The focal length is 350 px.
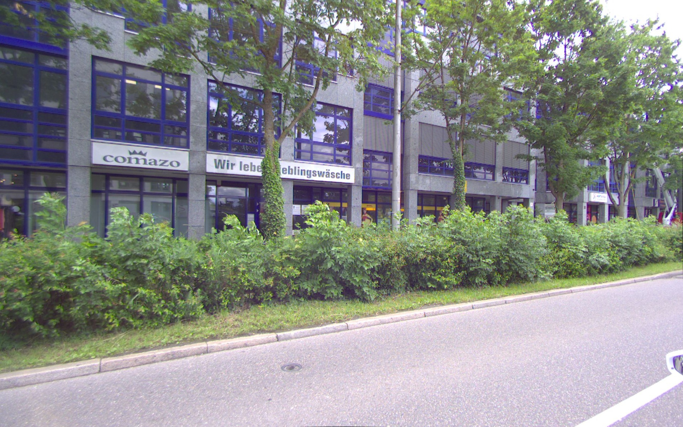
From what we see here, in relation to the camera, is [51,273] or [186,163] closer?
[51,273]

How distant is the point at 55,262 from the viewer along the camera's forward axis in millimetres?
3927

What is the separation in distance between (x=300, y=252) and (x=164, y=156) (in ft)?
32.0

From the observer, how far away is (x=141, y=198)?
15.3 m

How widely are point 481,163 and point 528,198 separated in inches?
218

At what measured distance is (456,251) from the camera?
7.30 m

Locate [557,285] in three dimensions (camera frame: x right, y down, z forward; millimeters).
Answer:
(4904, 1527, 8033)

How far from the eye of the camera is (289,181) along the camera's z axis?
15.8 m

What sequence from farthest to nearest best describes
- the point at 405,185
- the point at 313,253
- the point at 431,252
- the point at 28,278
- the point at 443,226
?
the point at 405,185 > the point at 443,226 > the point at 431,252 > the point at 313,253 > the point at 28,278

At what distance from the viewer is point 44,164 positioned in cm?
1331

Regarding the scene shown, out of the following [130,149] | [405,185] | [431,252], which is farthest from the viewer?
[405,185]

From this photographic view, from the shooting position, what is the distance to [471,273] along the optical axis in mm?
7563

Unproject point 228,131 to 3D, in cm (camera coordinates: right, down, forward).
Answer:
(-483, -340, 1471)

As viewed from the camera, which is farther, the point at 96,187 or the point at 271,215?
the point at 96,187

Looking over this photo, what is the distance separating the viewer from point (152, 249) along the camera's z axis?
4.70 meters

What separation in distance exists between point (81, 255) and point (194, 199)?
31.9 feet

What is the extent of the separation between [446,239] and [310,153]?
33.4 feet

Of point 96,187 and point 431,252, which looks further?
point 96,187

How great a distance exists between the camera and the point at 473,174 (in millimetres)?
22374

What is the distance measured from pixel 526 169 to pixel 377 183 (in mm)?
12955

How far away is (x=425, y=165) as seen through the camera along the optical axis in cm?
2018

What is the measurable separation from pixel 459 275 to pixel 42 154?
13847 millimetres

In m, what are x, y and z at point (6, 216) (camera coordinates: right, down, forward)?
(-12.17, 0.01, 12.63)
